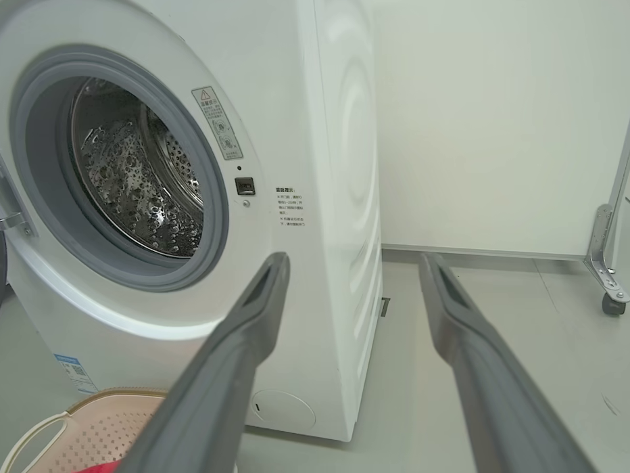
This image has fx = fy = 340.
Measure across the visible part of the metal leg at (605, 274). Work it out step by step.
Physical size ≈ 25.0 cm
Edges: (595, 218), (613, 315)
Apparent size = √((613 − 595)² + (315 − 218)²) = 99 px
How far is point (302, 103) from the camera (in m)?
0.31
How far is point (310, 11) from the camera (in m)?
0.29
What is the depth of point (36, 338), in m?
0.89
